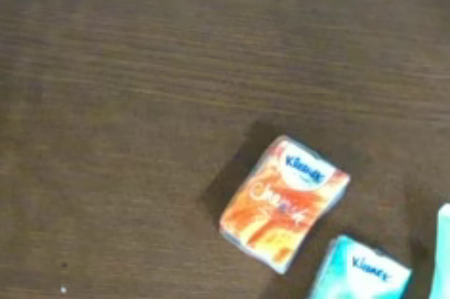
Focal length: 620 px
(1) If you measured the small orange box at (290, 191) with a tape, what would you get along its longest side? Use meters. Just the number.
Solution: 0.077
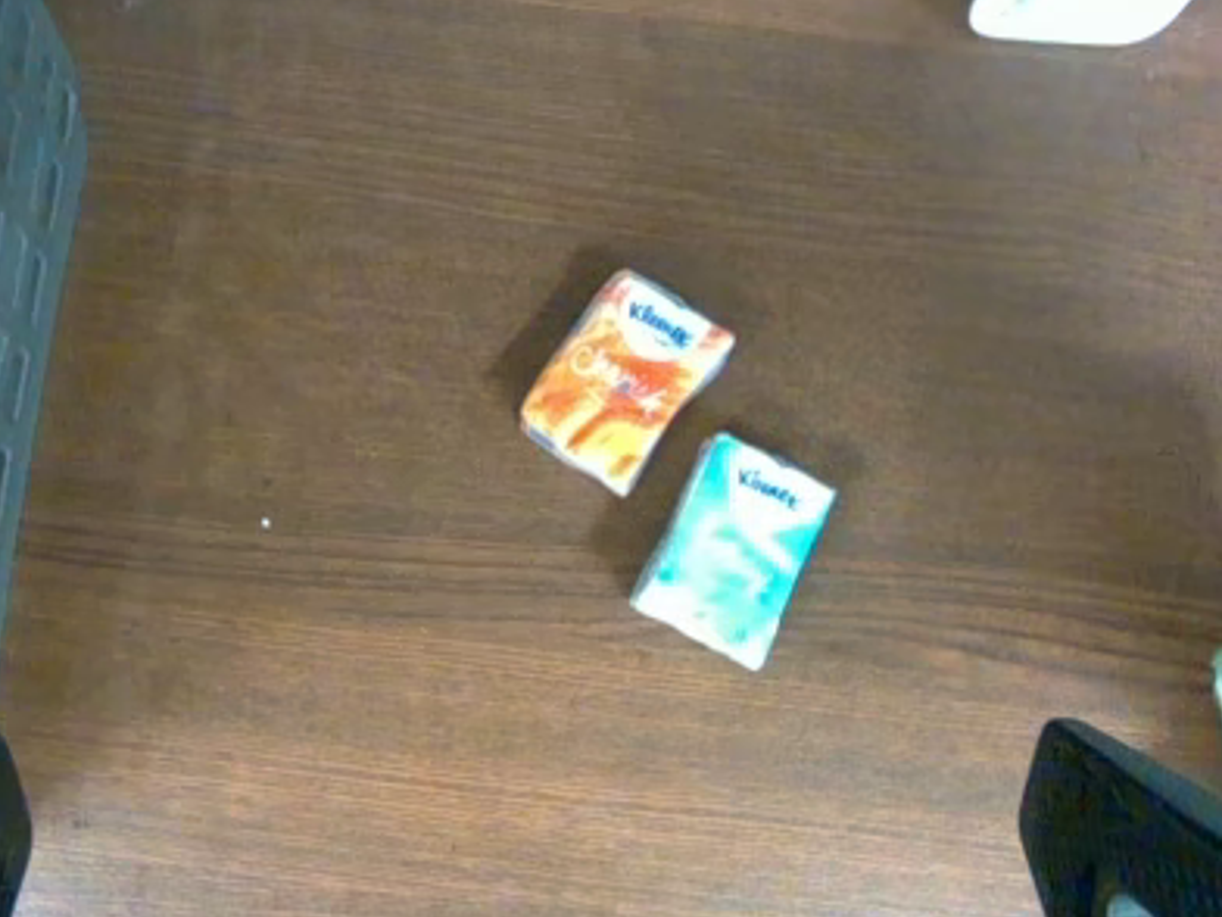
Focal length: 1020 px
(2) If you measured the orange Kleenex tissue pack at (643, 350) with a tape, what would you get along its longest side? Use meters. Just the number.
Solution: 0.079
